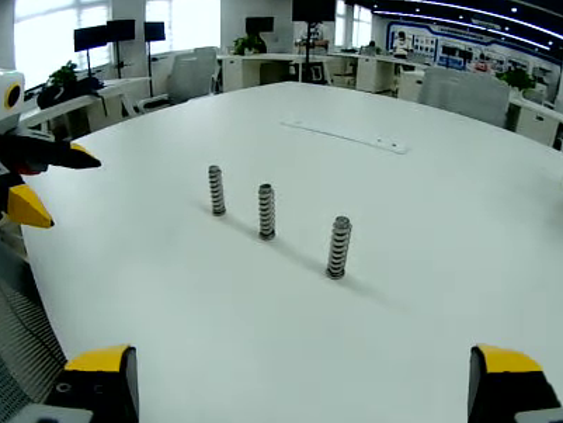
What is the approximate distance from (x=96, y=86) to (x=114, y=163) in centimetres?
195.3

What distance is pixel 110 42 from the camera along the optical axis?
11.911 ft

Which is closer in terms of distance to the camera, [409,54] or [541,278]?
[541,278]

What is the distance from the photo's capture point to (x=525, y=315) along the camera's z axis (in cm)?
19.2

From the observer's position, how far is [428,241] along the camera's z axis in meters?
0.296

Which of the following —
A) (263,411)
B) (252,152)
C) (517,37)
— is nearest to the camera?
(263,411)

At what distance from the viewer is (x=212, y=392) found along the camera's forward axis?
16.5 cm

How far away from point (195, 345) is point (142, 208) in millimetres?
226

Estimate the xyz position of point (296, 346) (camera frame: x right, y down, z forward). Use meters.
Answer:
(0.010, 0.098, 0.199)

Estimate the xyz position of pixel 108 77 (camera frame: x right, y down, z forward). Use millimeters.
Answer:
(-2885, -2167, 3875)

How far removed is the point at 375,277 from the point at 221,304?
0.139m

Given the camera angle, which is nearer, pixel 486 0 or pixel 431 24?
pixel 486 0

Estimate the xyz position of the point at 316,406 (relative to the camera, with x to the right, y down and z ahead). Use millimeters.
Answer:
(20, 124, 157)

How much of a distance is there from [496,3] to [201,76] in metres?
6.008

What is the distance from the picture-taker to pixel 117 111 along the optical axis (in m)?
2.529

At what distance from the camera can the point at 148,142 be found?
590 millimetres

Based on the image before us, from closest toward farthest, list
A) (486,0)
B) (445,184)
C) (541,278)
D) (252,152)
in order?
(541,278)
(445,184)
(252,152)
(486,0)

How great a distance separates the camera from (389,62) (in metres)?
4.588

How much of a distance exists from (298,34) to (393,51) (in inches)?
125.23

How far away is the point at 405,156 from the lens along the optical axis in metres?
0.509

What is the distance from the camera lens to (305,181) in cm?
41.6

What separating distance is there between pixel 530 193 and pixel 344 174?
359 millimetres
